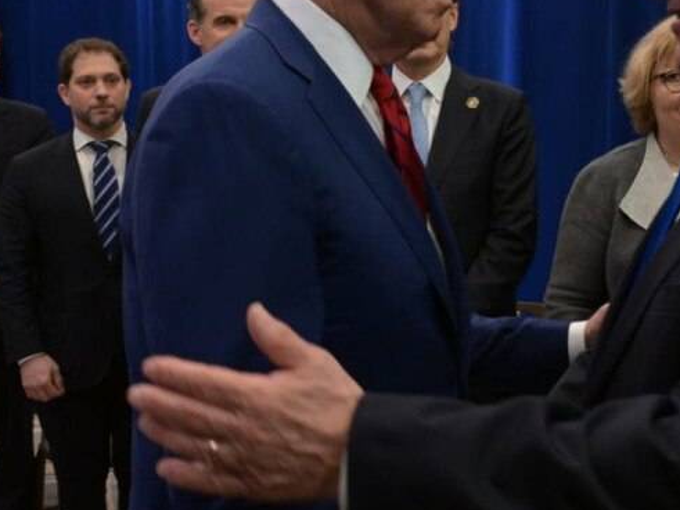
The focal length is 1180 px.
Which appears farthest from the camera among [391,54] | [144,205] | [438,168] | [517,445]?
[438,168]

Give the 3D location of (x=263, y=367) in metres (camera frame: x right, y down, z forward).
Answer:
(-0.07, 0.10, 1.13)

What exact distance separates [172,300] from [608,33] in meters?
4.47

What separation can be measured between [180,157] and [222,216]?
7 centimetres

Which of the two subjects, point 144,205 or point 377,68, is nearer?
point 144,205

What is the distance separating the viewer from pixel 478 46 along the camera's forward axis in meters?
5.89

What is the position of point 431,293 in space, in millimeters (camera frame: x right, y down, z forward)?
(96, 40, 1238)

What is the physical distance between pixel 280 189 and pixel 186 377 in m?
0.23

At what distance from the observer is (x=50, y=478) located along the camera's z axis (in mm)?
5129

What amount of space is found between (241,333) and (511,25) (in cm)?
483

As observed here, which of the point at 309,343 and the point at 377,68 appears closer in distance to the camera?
the point at 309,343

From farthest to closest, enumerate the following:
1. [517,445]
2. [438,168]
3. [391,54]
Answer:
1. [438,168]
2. [391,54]
3. [517,445]

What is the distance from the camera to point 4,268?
135 inches

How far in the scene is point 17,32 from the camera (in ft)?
27.4

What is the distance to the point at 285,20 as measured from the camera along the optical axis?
1.30 m

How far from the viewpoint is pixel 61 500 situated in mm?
3460

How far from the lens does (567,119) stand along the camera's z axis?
5.57 meters

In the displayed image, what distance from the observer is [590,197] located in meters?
2.76

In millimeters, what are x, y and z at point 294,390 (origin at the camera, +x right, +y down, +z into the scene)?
(-35, 108, 986)

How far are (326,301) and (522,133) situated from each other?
7.18 ft

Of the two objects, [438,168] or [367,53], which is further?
[438,168]

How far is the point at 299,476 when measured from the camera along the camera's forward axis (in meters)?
0.99

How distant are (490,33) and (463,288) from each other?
4.63 metres
